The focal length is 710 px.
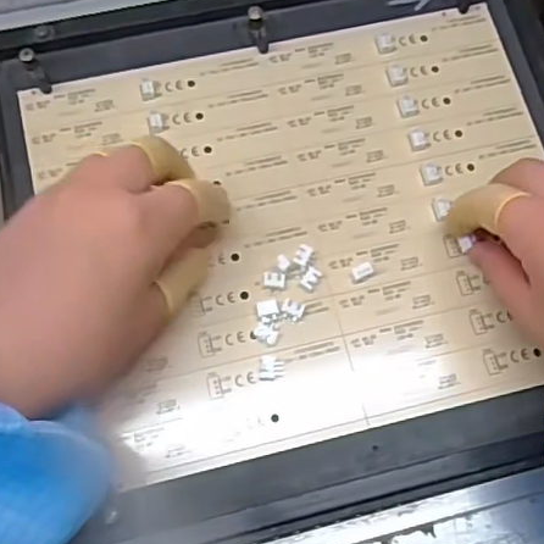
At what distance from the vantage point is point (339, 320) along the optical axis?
34.1 cm

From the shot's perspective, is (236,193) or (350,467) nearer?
(350,467)

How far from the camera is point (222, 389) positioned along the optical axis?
1.077ft

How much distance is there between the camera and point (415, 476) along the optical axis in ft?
1.033

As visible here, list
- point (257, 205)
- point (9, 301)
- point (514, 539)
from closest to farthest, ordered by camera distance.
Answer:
point (9, 301) < point (514, 539) < point (257, 205)

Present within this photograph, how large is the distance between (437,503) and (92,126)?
24.9 cm

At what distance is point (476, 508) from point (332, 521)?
0.207 ft

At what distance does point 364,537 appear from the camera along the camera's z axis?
30.4 centimetres

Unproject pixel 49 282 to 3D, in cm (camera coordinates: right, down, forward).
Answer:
(-7.8, 0.4, 24.8)

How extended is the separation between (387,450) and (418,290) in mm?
79

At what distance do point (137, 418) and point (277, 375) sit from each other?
67 mm

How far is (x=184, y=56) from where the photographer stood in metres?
0.382

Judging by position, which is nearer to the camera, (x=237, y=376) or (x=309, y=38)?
(x=237, y=376)

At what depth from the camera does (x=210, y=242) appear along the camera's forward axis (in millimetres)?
350

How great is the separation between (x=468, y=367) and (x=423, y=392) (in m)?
0.025

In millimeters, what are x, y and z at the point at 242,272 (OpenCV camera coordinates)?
(-15, 0, 346)

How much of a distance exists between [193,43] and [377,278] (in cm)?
16.0

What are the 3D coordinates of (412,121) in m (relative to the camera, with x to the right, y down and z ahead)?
(0.074, -0.079, 0.374)

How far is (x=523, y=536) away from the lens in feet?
1.003

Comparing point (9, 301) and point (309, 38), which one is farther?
point (309, 38)

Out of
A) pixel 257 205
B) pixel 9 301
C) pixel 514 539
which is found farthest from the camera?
pixel 257 205

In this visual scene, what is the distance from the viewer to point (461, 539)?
0.303 m

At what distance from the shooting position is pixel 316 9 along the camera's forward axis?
1.283 feet
